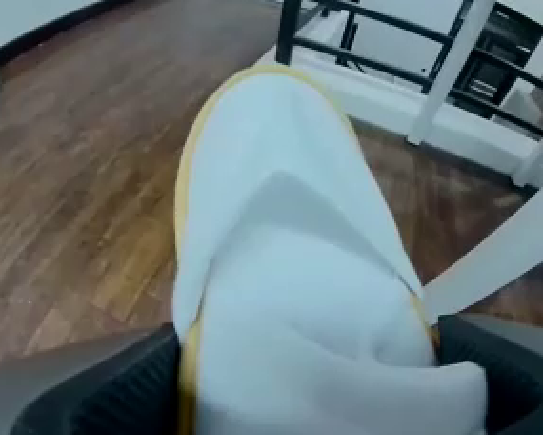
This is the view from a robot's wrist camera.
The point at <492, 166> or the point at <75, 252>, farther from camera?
That's the point at <492, 166>.
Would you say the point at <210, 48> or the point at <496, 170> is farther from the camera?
The more distant is the point at <210, 48>.
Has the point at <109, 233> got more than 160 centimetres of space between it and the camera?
No.
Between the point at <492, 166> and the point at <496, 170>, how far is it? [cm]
Straight line: 3.4 centimetres.
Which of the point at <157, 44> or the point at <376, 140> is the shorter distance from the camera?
The point at <376, 140> is nearer the lens.
